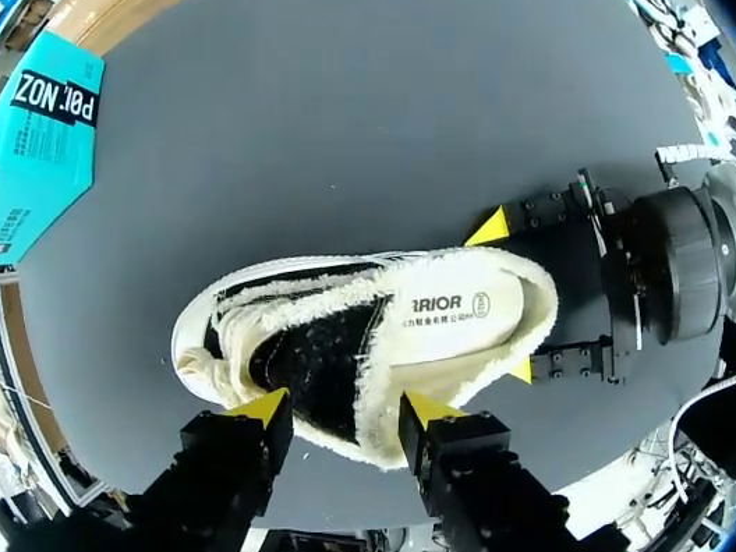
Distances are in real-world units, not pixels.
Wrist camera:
1. So how far is the spot at [548, 343] from the spot at [584, 165]?
15.5 cm
2. In the actual world, the spot at [338, 474] is how far from the spot at [435, 317]?
17.3 cm
3. Does the spot at [338, 474] or the spot at [435, 317] sit farther from the camera?
the spot at [338, 474]
4. What distance separates the spot at [312, 69] from the camera?
19.9 cm
5. What's the depth to the spot at [442, 173]?
19.9 cm
6. Can you tell how far the spot at [584, 165] is from the camera?
19.0 cm
7. Which object, the spot at [464, 331] or the spot at [548, 343], has more distance to the camera?
the spot at [548, 343]
